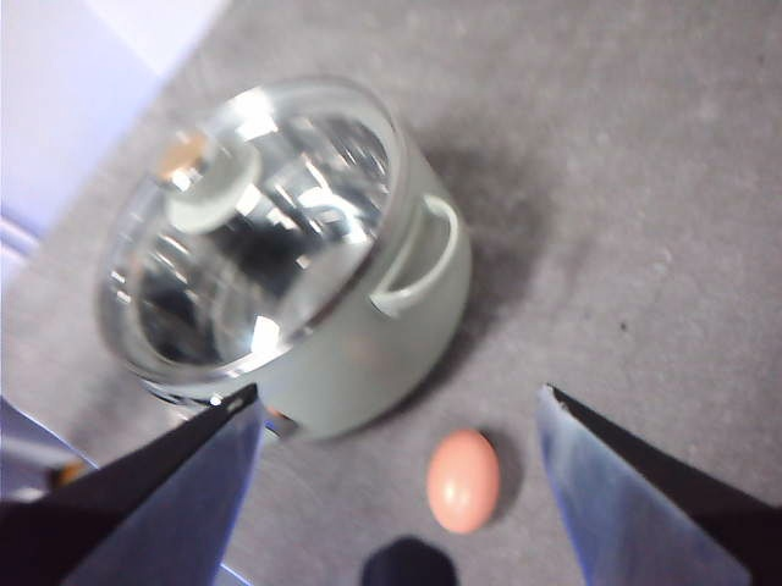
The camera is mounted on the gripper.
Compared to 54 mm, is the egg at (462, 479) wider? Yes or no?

no

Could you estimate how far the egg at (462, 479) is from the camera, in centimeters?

Its depth is about 31.8 cm.

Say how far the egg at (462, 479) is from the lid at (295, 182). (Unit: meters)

~0.264 m

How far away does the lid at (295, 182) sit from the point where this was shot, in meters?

Looks like 0.445 m.

